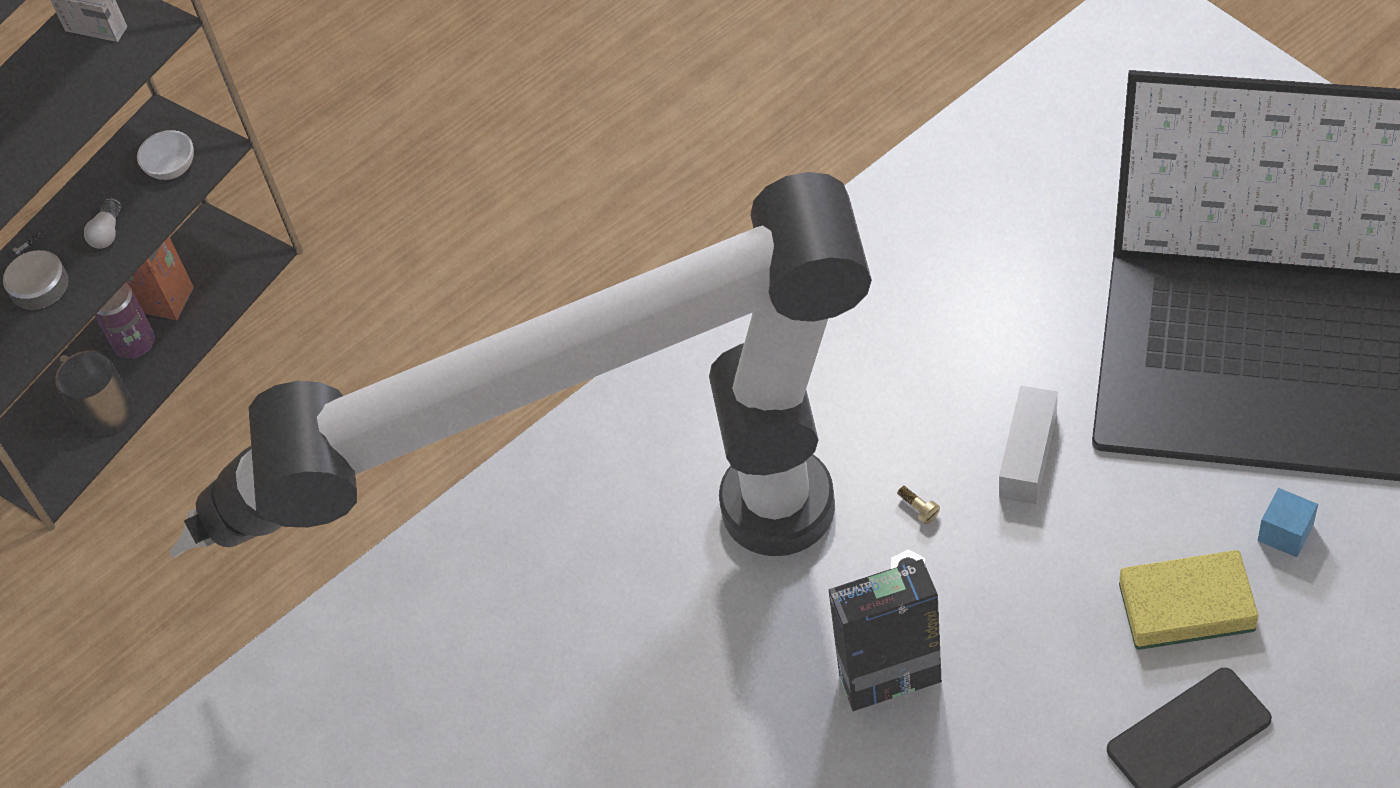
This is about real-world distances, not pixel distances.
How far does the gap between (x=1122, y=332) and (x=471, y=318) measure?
139.9 centimetres

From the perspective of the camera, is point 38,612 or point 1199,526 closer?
point 1199,526

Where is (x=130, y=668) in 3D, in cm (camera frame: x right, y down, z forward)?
(-79.5, 38.3, 321.6)

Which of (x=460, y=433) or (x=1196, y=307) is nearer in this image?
(x=1196, y=307)

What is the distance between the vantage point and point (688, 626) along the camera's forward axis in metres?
2.21

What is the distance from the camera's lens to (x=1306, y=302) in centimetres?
232.3

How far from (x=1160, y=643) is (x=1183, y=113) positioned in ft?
1.72

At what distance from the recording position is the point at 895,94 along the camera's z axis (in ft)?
11.97

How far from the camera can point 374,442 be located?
6.297 feet

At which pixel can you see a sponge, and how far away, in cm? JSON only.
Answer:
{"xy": [1188, 599], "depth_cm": 213.4}

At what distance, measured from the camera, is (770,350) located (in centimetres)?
200.4

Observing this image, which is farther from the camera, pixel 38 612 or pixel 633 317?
pixel 38 612

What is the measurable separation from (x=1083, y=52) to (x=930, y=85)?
1.10 metres

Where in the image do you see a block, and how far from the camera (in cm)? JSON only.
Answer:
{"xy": [1028, 444], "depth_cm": 223.3}

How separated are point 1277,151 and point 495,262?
1.55 metres

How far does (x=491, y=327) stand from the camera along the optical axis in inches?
136.95

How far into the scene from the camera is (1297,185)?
2286 millimetres

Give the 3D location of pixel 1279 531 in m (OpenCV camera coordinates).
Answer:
(0.543, 0.129, 2.159)

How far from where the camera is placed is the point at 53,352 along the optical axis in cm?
320.3
